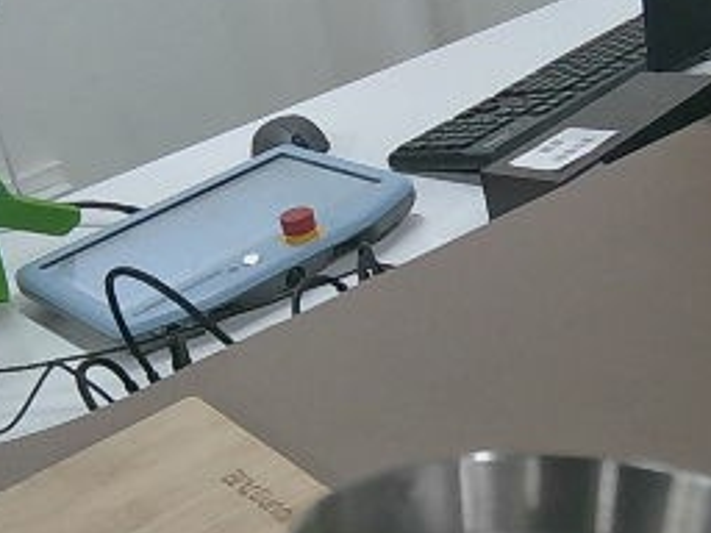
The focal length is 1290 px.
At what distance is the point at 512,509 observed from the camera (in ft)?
0.447

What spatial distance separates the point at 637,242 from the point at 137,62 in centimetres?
212.6

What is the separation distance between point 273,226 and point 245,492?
0.550 metres

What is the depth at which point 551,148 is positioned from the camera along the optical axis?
3.301 feet

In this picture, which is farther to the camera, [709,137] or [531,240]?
[709,137]

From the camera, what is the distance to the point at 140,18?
2.708m

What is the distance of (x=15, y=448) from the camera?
2.204ft

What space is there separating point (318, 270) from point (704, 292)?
1.387ft

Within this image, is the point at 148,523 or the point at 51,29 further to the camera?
the point at 51,29

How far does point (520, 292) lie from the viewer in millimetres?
709

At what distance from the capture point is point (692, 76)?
1085mm

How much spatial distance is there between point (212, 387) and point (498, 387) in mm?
160

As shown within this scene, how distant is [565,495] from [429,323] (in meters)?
0.567

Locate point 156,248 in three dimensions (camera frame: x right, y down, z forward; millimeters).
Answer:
(-168, -15, 1108)

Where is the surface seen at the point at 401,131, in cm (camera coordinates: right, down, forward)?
(4.7, -13.8, 132.7)

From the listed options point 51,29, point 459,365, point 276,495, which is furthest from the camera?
point 51,29

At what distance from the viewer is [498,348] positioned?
0.659 metres

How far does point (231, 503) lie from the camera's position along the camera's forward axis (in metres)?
0.554

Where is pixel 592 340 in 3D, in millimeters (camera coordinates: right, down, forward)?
(120, 37, 646)

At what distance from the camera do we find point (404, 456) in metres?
0.587

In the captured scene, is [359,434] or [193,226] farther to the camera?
[193,226]

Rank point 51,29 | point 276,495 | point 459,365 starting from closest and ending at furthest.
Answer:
1. point 276,495
2. point 459,365
3. point 51,29

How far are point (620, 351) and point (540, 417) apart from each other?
0.215 ft
